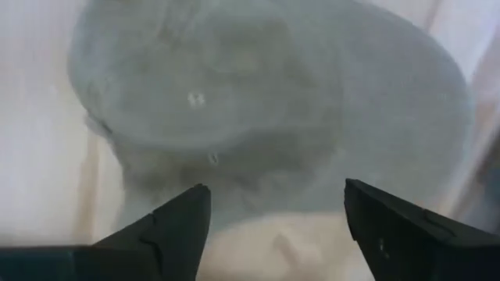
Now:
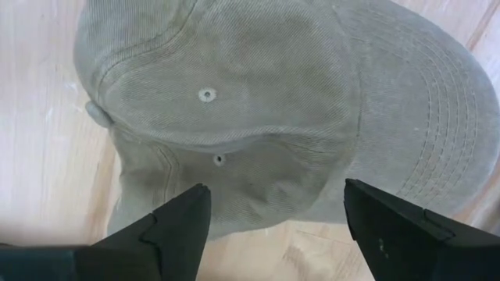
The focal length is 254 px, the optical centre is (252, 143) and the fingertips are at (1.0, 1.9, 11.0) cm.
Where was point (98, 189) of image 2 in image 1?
[84, 188]
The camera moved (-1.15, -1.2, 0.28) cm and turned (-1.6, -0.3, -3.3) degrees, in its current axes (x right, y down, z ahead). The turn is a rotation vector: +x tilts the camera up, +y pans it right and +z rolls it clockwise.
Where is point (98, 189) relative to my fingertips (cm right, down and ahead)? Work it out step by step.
In image 1: (84, 188)
Lens distortion: small
Corrected for the turn = (84, 188) rotated by (1.6, 0.3, 3.3) degrees = (84, 171)
Shift in y = 171 - 189 = -18 px
Pixels from centre = 171 - 143 = 28 px
Depth = (focal length * move down - pixels from centre * move ahead) / shift = (254 * (-1.2) - 28 * 0.28) / (-18) = (-304.8 - 7.84) / (-18) = -312.64 / (-18) = 17.4 cm
Right of the camera = (x - centre x) * depth / focal length = (98 - 252) * 17.4 / 254 = -10.5 cm
Down from the camera = (y - centre y) * depth / focal length = (189 - 143) * 17.4 / 254 = 3.2 cm
From the fingertips = (right, down, depth) - fingertips = (-10.5, 3.2, 17.4) - (1.0, 1.9, 11.0) = (-11.5, 1.3, 6.4) cm
Would closing now pinch that exact spot? no
